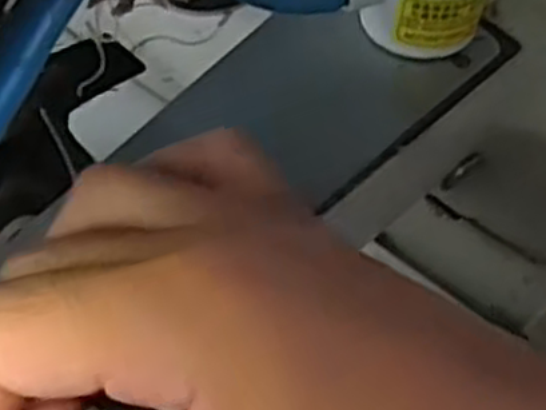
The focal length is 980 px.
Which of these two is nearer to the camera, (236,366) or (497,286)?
(236,366)

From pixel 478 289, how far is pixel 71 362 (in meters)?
0.24

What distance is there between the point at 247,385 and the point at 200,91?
0.13 meters

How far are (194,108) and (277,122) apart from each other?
0.076ft

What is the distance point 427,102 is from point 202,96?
0.208ft

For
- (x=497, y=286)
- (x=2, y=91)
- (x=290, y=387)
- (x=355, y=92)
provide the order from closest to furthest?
(x=2, y=91)
(x=290, y=387)
(x=355, y=92)
(x=497, y=286)

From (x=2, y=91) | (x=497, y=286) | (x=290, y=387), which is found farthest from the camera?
(x=497, y=286)

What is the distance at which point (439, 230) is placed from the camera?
1.248 feet

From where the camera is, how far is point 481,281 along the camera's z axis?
381 mm

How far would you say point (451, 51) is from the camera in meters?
0.28

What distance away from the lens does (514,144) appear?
0.31m

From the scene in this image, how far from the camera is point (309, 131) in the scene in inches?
10.53

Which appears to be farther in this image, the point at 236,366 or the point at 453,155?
the point at 453,155

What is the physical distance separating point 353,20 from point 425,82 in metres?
0.03

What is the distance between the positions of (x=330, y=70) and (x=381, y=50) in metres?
0.02

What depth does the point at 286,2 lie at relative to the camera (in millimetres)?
259

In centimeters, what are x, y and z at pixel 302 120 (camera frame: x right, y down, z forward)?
(0.8, -2.3, 27.0)

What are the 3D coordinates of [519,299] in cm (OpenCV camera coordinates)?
(9.5, 3.6, 37.5)

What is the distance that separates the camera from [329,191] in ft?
0.84

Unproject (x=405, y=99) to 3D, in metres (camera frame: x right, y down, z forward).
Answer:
(0.037, -0.029, 0.274)

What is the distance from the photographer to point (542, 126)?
1.005ft

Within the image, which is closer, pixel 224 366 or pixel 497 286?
pixel 224 366

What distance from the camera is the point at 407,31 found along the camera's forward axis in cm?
27.5
